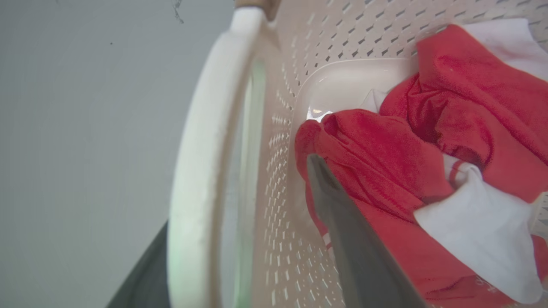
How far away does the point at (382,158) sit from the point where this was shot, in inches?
Estimated at 6.4 inches.
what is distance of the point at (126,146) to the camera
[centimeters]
That's 25.3 centimeters.
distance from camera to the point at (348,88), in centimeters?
Looks like 20.2 centimeters.
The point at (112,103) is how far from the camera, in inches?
It's about 9.8 inches away.
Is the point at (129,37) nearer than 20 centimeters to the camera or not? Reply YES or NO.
NO
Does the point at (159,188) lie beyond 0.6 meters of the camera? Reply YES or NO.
NO
